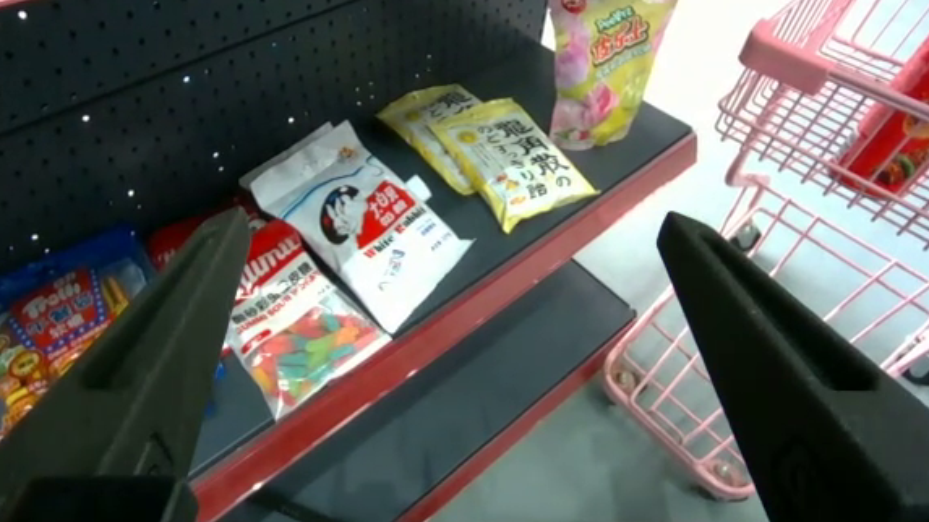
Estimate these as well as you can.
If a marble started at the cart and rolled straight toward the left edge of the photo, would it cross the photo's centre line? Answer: yes
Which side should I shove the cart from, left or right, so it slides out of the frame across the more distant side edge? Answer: right
